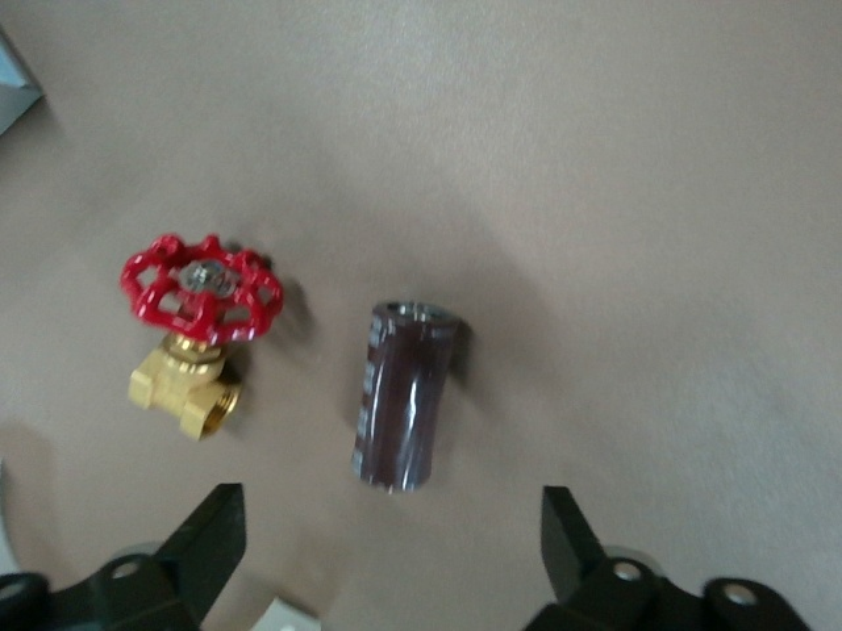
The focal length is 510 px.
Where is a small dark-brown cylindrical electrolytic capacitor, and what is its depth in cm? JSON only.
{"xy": [413, 334], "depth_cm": 16.6}
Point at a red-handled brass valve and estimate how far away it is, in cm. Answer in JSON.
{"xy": [212, 295], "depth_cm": 16.2}
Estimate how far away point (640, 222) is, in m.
0.17
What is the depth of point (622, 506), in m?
0.19
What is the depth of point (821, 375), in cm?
16.7
